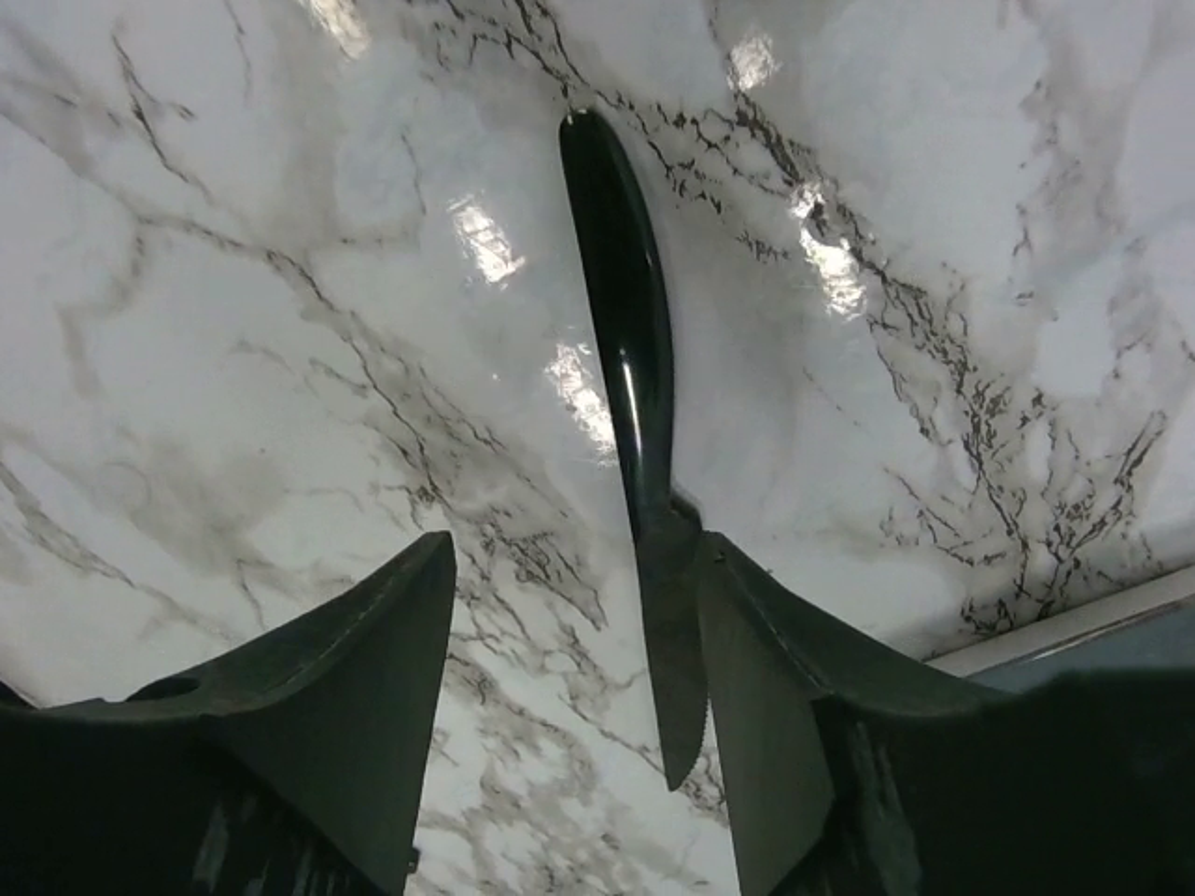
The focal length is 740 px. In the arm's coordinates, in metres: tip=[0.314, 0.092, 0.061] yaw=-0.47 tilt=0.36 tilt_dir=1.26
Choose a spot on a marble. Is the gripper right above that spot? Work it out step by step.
Marble: at (295, 336)
Going straight down, the gripper lands at: (588, 441)
Error right in the picture ~ -0.071 m
Error up in the picture ~ 0.028 m
Picture right, in the arm's axes = (cos(yaw), sin(yaw)) = (cos(-0.47), sin(-0.47)) = (0.892, -0.453)
Picture up, in the arm's axes = (-sin(yaw), cos(yaw)) = (0.453, 0.892)
Move = error right * picture right + error up * picture up = -0.071 * (0.892, -0.453) + 0.028 * (0.453, 0.892) = (-0.051, 0.057) m
Goal = tip + move = (0.314, 0.092) + (-0.051, 0.057) = (0.263, 0.149) m
Distance to move = sqrt((-0.051)**2 + 0.057**2) = 0.076 m
Lined up (within 0.02 m)? 0.076 >= 0.02, so no
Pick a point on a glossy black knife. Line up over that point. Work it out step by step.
Glossy black knife: at (620, 260)
Going straight down, the gripper lands at: (588, 441)
Error right in the picture ~ 0.008 m
Error up in the picture ~ 0.048 m
Picture right, in the arm's axes = (cos(yaw), sin(yaw)) = (cos(-0.47), sin(-0.47)) = (0.892, -0.453)
Picture up, in the arm's axes = (-sin(yaw), cos(yaw)) = (0.453, 0.892)
Move = error right * picture right + error up * picture up = 0.008 * (0.892, -0.453) + 0.048 * (0.453, 0.892) = (0.029, 0.039) m
Goal = tip + move = (0.314, 0.092) + (0.029, 0.039) = (0.343, 0.131) m
Distance to move = sqrt(0.029**2 + 0.039**2) = 0.049 m
Lined up to begin with (within 0.02 m)? 0.049 >= 0.02, so no
